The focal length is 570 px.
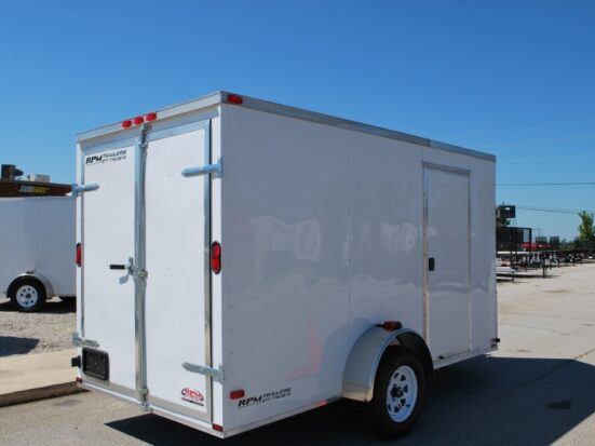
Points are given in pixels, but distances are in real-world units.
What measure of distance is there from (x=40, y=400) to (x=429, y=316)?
429cm

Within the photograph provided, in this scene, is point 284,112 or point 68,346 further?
point 68,346

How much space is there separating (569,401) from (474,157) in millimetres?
2901

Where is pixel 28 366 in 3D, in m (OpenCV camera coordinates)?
(-3.47, 1.85, 7.33)

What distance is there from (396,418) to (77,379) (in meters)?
2.93

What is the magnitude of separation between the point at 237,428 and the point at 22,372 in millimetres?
4289

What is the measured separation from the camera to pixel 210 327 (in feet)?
13.2

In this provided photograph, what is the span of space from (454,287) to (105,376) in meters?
3.67

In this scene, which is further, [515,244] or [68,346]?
[515,244]

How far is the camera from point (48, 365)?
7.37m

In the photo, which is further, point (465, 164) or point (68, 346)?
point (68, 346)

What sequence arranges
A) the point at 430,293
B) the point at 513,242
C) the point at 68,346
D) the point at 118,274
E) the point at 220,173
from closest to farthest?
the point at 220,173
the point at 118,274
the point at 430,293
the point at 68,346
the point at 513,242

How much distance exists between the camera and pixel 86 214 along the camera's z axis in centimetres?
521

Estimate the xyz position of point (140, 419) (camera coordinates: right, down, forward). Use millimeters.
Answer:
(-1530, 1919, 5573)

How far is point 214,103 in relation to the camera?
401 cm

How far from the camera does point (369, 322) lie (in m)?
5.16

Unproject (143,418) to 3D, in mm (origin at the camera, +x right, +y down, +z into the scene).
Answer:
(-1519, 1922, 5612)

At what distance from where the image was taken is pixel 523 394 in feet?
21.8

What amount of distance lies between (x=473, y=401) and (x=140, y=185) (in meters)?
4.29

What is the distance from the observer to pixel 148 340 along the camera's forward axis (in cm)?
455

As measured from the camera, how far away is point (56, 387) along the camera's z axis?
638 cm

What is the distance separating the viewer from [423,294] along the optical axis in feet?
19.1

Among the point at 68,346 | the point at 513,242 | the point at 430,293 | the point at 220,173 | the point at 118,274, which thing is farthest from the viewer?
the point at 513,242
